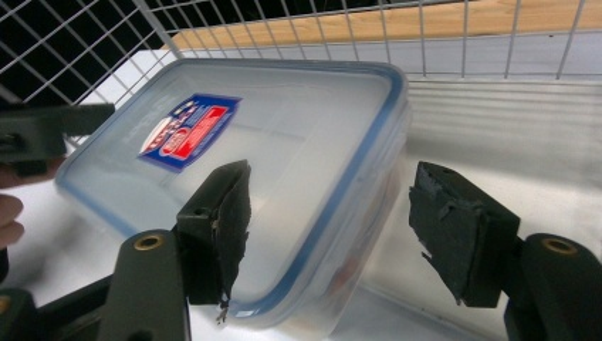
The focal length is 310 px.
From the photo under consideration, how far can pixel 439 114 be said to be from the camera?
0.661 feet

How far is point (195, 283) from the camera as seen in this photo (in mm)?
73

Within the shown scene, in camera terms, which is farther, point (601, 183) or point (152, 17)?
point (152, 17)

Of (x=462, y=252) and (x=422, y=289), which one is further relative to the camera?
(x=422, y=289)

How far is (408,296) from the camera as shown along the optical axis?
147 millimetres

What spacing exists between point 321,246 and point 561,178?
0.13m

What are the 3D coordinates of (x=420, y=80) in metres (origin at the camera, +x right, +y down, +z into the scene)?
(0.089, -0.067, 0.228)

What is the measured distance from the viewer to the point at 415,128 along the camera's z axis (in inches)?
7.93

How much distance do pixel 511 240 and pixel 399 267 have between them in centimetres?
9.0

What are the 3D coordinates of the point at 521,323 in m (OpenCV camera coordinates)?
(0.045, 0.031, 0.062)

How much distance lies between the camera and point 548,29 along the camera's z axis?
0.23 metres

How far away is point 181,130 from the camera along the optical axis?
18.5 cm

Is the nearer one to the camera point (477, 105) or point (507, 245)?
point (507, 245)

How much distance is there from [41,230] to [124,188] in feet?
0.72

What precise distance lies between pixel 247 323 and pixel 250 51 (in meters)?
0.35

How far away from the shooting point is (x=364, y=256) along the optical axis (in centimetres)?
16.0

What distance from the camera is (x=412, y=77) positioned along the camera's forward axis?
0.766ft
